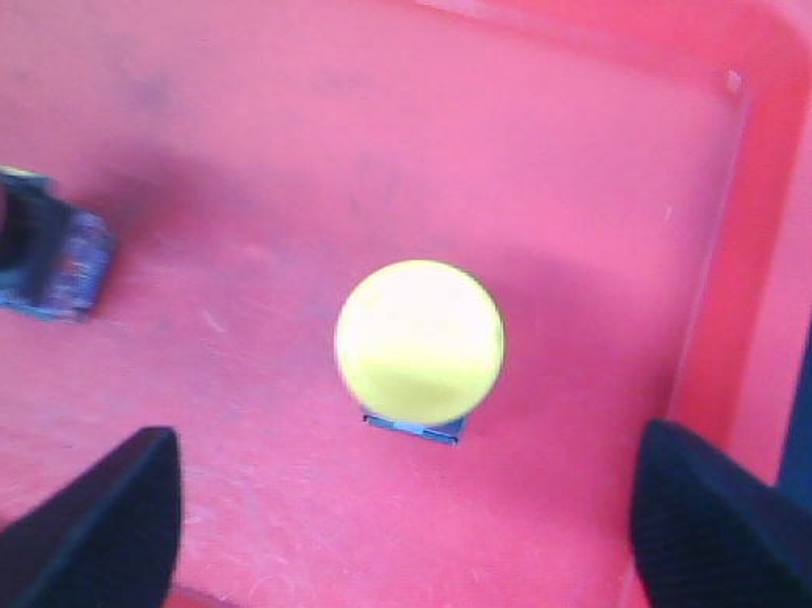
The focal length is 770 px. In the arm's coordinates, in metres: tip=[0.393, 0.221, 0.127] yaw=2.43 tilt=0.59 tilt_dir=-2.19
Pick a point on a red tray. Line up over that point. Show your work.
Red tray: pixel (596, 124)
Where the gripper would land: (425, 472)
Gap right in the image ≈ 0.059 m
Gap up in the image ≈ 0.120 m
Image right, in the arm's axes = (cos(yaw), sin(yaw)) = (cos(2.43), sin(2.43)) = (-0.757, 0.653)
Image up, in the arm's axes = (-sin(yaw), cos(yaw)) = (-0.653, -0.757)
Move = gap right * image right + gap up * image up = 0.059 * (-0.757, 0.653) + 0.120 * (-0.653, -0.757) = (-0.123, -0.052) m
New position = tip + move = (0.393, 0.221) + (-0.123, -0.052) = (0.270, 0.169) m
Distance to move = sqrt((-0.123)^2 + (-0.052)^2) = 0.134 m
Lined up before the move (within 0.02 m)? 0.134 >= 0.02, so no
